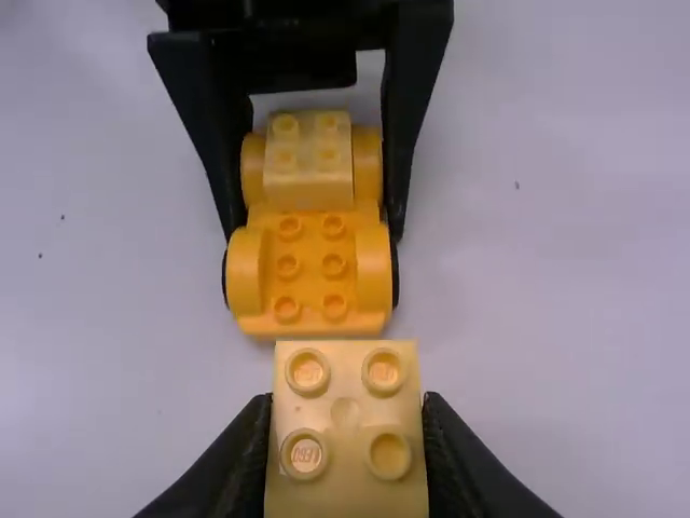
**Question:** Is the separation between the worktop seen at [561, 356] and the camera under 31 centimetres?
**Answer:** yes

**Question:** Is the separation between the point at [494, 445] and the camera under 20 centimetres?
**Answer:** yes

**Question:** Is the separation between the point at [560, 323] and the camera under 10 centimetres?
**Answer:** no

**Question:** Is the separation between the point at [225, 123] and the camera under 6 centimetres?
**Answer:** no

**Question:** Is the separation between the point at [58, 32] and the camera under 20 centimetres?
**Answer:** no

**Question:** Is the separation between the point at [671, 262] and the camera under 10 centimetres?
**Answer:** no

